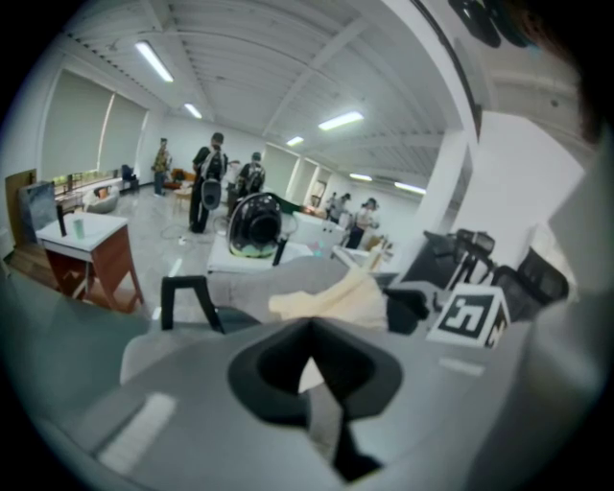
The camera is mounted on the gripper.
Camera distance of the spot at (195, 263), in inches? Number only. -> 60.4
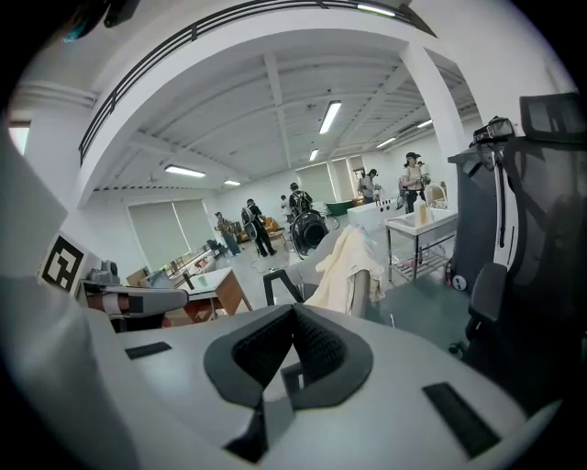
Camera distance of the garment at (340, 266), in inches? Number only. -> 16.6
